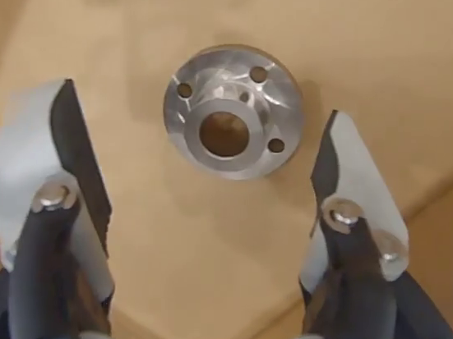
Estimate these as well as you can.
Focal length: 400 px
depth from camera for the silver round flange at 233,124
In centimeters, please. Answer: Approx. 15.2 centimeters.
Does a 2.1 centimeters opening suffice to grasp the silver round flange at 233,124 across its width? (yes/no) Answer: No.
